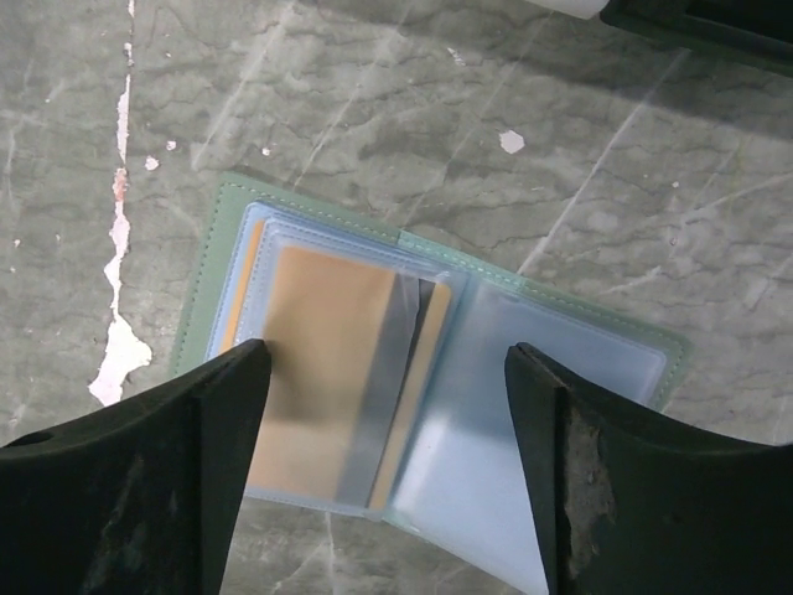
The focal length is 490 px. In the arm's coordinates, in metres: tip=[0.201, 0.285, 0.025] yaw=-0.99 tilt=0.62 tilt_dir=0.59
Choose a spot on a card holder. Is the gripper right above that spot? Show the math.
Card holder: at (392, 327)
Where the gripper would land: (397, 332)
Offset right in the picture: about -0.002 m
Offset up in the picture: about 0.002 m
Picture right, in the arm's axes = (cos(yaw), sin(yaw)) = (cos(-0.99), sin(-0.99)) = (0.549, -0.836)
Picture up, in the arm's axes = (-sin(yaw), cos(yaw)) = (0.836, 0.549)
Move = offset right * picture right + offset up * picture up = -0.002 * (0.549, -0.836) + 0.002 * (0.836, 0.549) = (0.001, 0.003) m
Goal = tip + move = (0.201, 0.285) + (0.001, 0.003) = (0.202, 0.288) m
Length of the move = sqrt(0.001^2 + 0.003^2) = 0.003 m
Lined up (within 0.02 m)? 0.003 < 0.02, so yes
